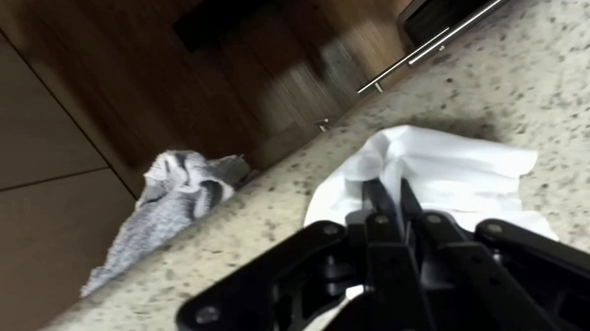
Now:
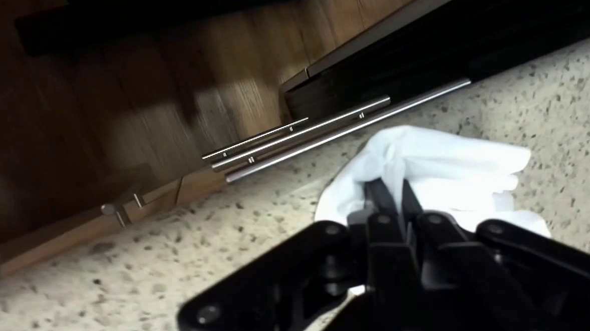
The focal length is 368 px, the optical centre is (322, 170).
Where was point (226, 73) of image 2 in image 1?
[342, 20]
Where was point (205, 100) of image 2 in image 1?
[330, 52]
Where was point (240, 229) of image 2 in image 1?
[548, 20]
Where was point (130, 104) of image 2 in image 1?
[269, 73]
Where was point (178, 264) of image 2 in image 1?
[503, 59]
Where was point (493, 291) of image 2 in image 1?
on the gripper
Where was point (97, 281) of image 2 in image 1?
[447, 80]
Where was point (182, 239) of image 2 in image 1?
[502, 37]
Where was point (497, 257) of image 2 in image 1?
on the gripper
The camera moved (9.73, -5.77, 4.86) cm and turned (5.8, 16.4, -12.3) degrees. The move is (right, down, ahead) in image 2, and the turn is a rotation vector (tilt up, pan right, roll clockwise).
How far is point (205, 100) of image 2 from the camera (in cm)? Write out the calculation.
In image 1: (330, 52)
Lens distortion: small
Without the rotation = (330, 52) rotated by (-5.8, -16.4, 12.3) degrees = (246, 82)
Parallax in x = 246 − 205 = 41 px
Pixels from centre = 246 − 322 = -76 px
Depth = (focal length × move right − pixels from centre × move ahead) ÷ parallax = (368 × 9.73 − (-76) × 4.86) ÷ 41 = (3580.64 − (-369.36)) ÷ 41 = 3950 ÷ 41 = 96.3 cm
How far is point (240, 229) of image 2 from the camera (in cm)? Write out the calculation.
In image 1: (548, 20)
Lens distortion: small
Without the rotation = (548, 20) rotated by (-5.8, -16.4, 12.3) degrees = (436, 110)
Parallax in x = 436 − 240 = 196 px
Pixels from centre = 436 − 322 = 114 px
Depth = (focal length × move right − pixels from centre × move ahead) ÷ parallax = (368 × 9.73 − 114 × 4.86) ÷ 196 = (3580.64 − 554.04) ÷ 196 = 3026.6 ÷ 196 = 15.4 cm
